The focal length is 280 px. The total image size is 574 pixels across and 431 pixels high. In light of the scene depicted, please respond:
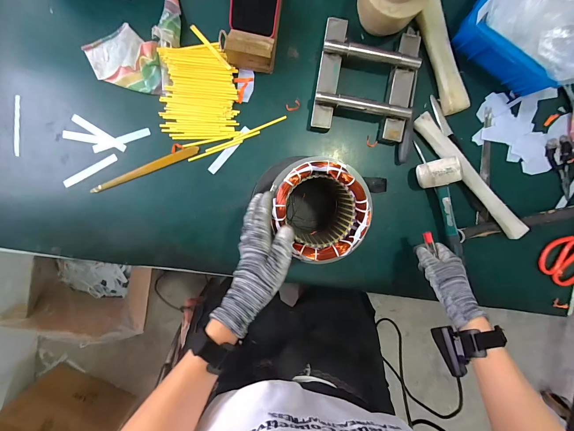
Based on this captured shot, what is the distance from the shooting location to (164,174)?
53.5 cm

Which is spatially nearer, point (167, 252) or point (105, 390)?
point (167, 252)

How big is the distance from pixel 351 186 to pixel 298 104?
0.788 feet

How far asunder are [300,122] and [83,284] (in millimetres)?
1056

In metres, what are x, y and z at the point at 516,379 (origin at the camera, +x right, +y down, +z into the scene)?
(0.276, 0.197, 0.336)

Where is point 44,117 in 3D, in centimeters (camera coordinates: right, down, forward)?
(-44.9, -18.2, 51.7)

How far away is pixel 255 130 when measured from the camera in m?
0.54

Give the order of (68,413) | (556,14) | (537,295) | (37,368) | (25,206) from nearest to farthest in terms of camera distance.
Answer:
(556,14) < (25,206) < (537,295) < (68,413) < (37,368)

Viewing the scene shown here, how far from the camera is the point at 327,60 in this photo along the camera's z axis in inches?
20.19

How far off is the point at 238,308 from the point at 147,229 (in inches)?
12.23

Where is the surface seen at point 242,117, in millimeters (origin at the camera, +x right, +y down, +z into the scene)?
(-85, -188, 536)

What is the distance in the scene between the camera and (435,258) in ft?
1.53

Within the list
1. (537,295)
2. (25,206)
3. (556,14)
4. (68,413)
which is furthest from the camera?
(68,413)

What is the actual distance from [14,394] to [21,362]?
120 mm

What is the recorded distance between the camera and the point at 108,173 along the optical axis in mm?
530

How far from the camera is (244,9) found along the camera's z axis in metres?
0.53

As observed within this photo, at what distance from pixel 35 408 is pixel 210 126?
4.139ft

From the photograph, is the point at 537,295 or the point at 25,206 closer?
the point at 25,206

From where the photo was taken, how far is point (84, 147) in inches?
20.67

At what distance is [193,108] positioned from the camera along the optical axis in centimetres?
52.9

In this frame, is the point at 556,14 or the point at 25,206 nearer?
the point at 556,14

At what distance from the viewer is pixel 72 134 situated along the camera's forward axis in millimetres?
522

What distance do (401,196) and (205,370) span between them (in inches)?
18.00
